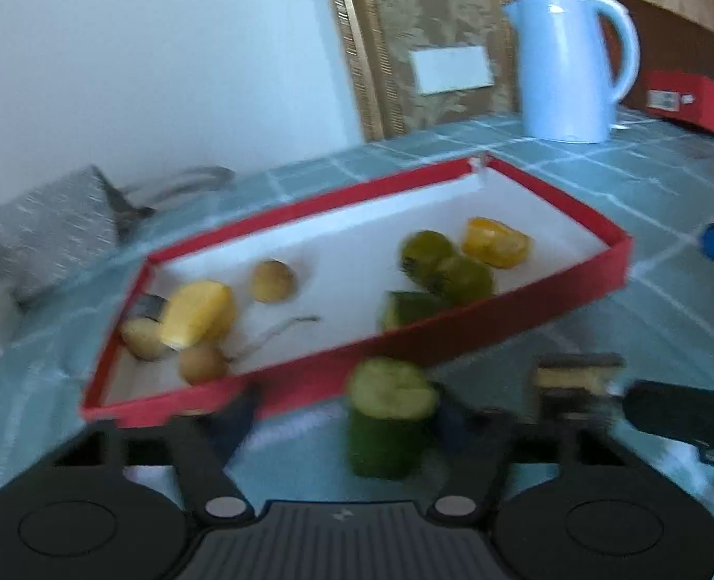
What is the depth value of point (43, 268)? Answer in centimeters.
37.2 cm
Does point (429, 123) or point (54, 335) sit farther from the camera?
point (429, 123)
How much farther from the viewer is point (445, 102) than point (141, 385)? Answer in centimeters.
49.3 cm
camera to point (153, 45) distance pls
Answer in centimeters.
54.9 cm
